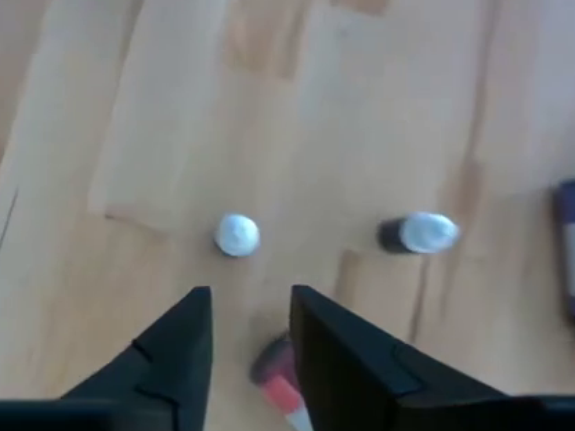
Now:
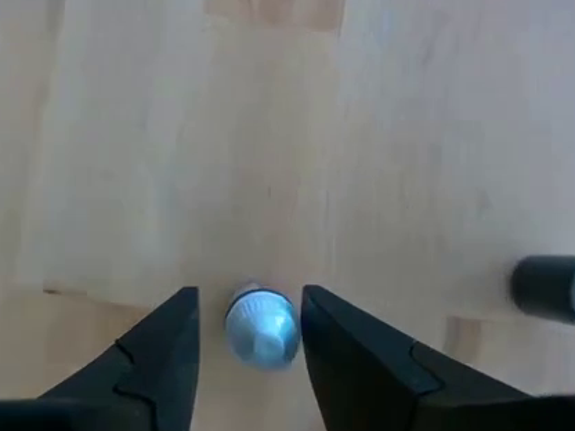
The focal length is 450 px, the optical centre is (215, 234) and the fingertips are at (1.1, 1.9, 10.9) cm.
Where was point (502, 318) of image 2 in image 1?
[372, 252]
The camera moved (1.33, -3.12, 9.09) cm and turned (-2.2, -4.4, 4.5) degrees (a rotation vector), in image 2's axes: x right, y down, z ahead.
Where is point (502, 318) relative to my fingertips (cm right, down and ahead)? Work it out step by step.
Same point in image 1: (372, 252)
Lens distortion: small
With the camera's turn undone = (372, 252) rotated by (2.2, 4.4, -4.5) degrees = (412, 221)
Disparity in y = 221 - 318 = -97 px
Pixels from centre = 221 - 234 = -13 px
Depth = (focal length * move down - pixels from centre * move ahead) / disparity = (450 * (-3.12) - (-13) * 9.09) / (-97) = (-1404 - (-118.17)) / (-97) = -1285.83 / (-97) = 13.3 cm
Right of the camera = (x - centre x) * depth / focal length = (502 - 215) * 13.3 / 450 = 8.5 cm
Down from the camera = (y - centre y) * depth / focal length = (318 - 234) * 13.3 / 450 = 2.5 cm
From the fingertips = (right, down, depth) - fingertips = (8.5, 2.5, 13.3) - (1.1, 1.9, 10.9) = (7.4, 0.6, 2.4) cm
Is that point where the fingertips would close? no
